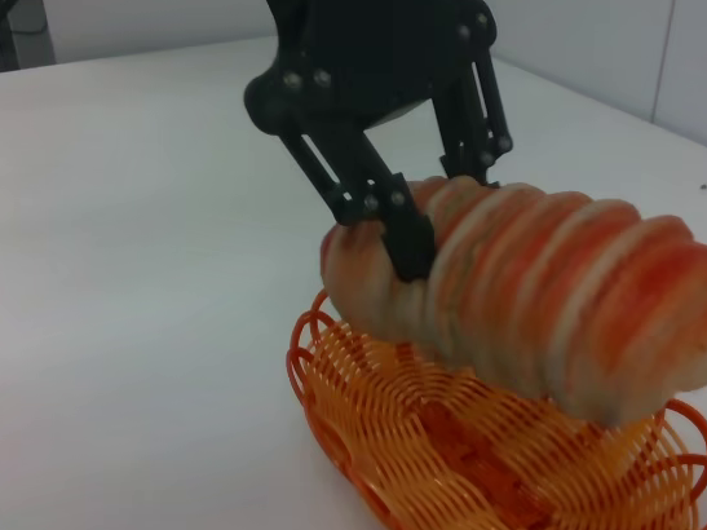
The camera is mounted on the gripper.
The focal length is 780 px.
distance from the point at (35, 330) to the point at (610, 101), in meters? 0.50 meters
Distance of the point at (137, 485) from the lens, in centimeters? 30 centimeters
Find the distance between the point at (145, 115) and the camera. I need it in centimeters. 69 centimeters
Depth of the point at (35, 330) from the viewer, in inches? 16 inches
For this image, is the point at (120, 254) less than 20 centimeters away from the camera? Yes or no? no
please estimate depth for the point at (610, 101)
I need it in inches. 27 inches
